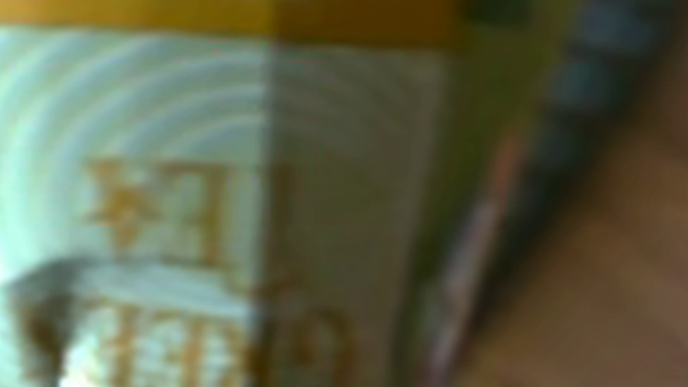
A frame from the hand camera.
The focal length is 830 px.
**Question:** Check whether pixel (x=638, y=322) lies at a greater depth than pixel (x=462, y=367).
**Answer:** No.

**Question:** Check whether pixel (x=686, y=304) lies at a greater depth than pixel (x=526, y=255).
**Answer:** No.

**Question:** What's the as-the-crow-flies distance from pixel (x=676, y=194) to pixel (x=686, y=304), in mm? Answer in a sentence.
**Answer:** They're about 59 millimeters apart.

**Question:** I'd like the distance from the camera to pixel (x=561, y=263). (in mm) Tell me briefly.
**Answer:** Roughly 527 millimeters from the viewpoint.

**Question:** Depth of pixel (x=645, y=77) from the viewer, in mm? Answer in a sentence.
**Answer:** That's 515 millimeters.

